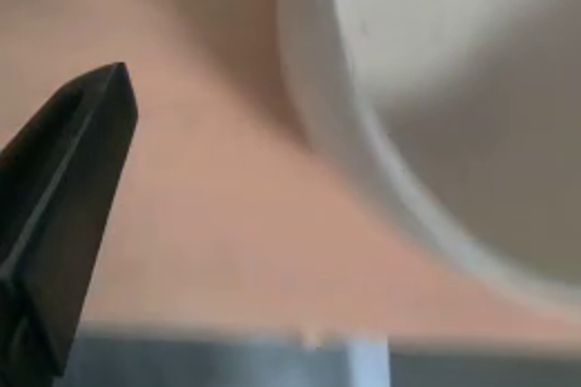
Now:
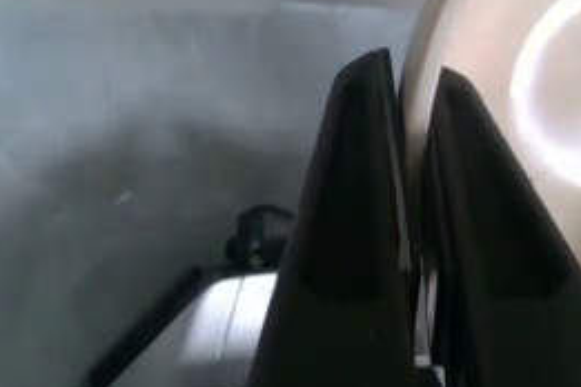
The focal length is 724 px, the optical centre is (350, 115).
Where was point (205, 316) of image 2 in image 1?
out of view
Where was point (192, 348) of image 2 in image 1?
out of view
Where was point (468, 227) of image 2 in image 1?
on the gripper
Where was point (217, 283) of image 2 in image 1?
out of view
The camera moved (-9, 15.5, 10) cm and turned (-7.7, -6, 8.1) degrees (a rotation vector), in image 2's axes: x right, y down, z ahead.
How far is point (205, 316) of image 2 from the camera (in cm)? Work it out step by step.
In image 1: out of view, so can't triangulate
Depth by eye ~ 57.2 cm
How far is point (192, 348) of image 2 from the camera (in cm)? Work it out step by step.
In image 1: out of view, so can't triangulate
Depth by eye ~ 56.8 cm
